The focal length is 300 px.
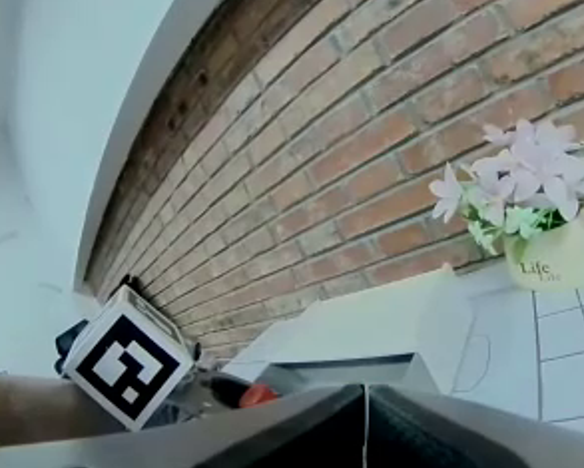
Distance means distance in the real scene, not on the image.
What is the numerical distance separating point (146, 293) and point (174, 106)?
103.6 cm

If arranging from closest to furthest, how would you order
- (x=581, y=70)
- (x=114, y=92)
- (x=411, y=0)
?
1. (x=581, y=70)
2. (x=411, y=0)
3. (x=114, y=92)

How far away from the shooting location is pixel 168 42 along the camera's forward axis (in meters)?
0.588

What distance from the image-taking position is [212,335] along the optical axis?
118.3cm

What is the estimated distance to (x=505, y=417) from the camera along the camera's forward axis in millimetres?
60

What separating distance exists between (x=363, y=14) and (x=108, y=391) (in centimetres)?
56.2

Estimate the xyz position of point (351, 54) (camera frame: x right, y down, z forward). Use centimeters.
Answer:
(8.8, -30.0, 45.6)

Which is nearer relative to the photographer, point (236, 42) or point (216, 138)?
point (236, 42)

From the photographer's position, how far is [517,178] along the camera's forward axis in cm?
23.0

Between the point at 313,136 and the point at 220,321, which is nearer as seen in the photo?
the point at 313,136

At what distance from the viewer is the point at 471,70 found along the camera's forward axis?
13.74 inches

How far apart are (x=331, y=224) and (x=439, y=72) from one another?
34.4 centimetres

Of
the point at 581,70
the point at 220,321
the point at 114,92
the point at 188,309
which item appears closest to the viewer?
the point at 581,70

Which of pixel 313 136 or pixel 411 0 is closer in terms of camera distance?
pixel 411 0

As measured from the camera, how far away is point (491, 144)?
0.367 metres

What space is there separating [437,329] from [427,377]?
0.175 feet

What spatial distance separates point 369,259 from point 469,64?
0.388m

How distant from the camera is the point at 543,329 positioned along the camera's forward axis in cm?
22.8

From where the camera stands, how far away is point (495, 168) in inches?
9.99

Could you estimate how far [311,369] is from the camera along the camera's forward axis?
1.245 feet

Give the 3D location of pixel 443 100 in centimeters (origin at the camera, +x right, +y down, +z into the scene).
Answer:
(21.7, -20.4, 39.1)

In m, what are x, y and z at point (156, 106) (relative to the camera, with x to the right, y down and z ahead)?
(-0.412, -0.374, 0.863)

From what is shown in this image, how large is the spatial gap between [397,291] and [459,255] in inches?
7.33
